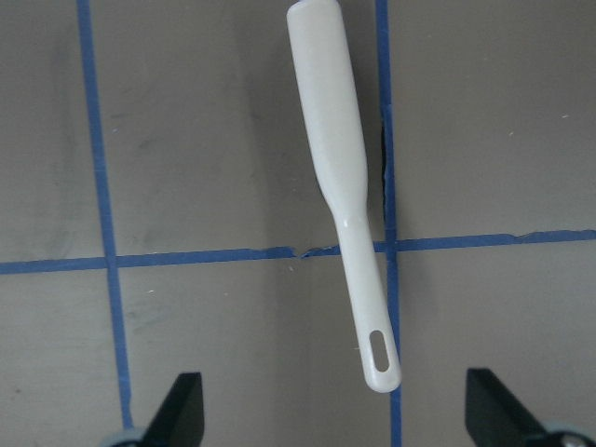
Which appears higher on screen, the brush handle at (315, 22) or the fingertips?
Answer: The brush handle at (315, 22)
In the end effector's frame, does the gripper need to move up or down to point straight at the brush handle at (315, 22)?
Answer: Up
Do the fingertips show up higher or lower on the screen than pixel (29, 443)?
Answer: Higher
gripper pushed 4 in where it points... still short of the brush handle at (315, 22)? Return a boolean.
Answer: True
